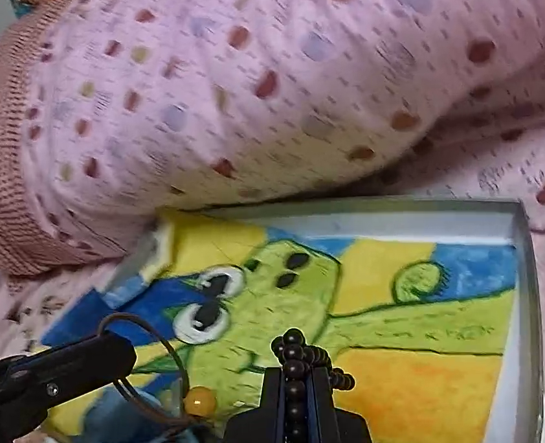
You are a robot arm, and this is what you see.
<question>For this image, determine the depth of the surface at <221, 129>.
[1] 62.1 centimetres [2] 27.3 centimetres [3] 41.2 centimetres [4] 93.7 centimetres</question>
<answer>2</answer>
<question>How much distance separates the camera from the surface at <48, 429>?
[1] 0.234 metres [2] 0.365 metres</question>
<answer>1</answer>
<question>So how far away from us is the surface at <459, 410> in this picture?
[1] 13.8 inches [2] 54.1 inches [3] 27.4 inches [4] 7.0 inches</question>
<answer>4</answer>
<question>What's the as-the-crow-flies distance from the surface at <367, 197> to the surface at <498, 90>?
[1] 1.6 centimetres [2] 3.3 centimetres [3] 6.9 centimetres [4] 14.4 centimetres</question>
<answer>4</answer>
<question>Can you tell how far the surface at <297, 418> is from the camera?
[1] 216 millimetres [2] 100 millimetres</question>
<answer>2</answer>
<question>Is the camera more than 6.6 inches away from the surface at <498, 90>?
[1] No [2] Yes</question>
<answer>2</answer>
